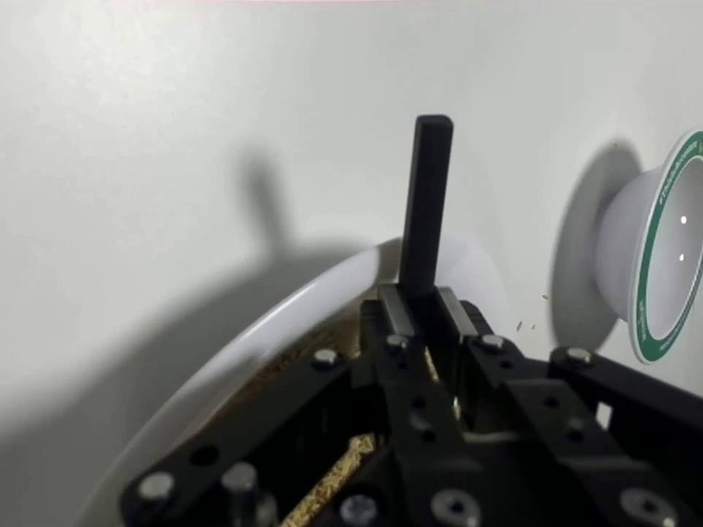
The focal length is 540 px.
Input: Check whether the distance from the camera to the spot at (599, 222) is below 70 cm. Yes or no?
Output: yes
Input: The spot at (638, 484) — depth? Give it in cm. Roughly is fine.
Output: The spot at (638, 484) sits about 8 cm away.
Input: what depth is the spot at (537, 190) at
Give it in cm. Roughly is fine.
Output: Approximately 32 cm.
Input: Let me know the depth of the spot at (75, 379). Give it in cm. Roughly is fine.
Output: It's about 15 cm away.
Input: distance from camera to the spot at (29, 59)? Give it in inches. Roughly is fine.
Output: Depth: 5 in.
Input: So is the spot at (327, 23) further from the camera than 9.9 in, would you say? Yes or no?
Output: no
